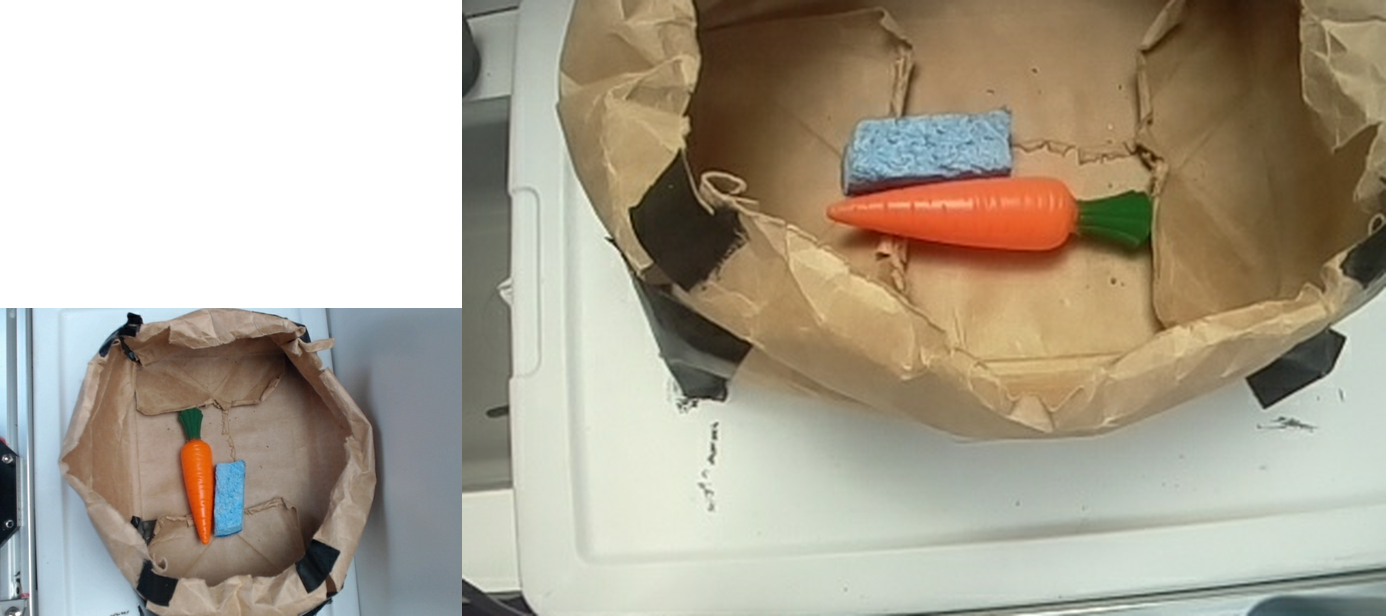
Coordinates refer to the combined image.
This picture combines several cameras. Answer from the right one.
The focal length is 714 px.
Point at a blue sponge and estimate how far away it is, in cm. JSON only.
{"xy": [925, 145], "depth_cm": 27.3}
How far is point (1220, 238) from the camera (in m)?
0.290
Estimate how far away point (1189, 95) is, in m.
0.294
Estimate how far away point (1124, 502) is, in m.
0.285
